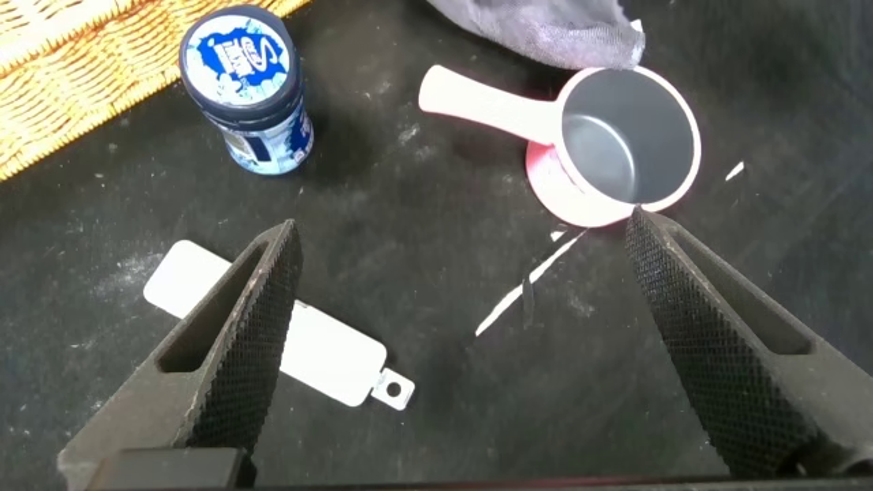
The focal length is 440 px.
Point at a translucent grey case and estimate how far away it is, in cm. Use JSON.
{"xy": [328, 359], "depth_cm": 22.9}
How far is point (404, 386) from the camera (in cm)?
23.3
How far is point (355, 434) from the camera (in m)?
0.24
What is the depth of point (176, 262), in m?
0.23
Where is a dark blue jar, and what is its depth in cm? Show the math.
Location: (246, 89)
Edge pixels: (202, 111), (302, 71)
Size in the image = sqrt((302 - 202)**2 + (111 - 71)**2) = 108 px
Actual size ~ 4.5 cm
Depth = focal length * actual size / size in the image = 440 * 4.5 / 108 = 18.3 cm
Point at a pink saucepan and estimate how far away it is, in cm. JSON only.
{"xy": [621, 137], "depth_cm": 29.2}
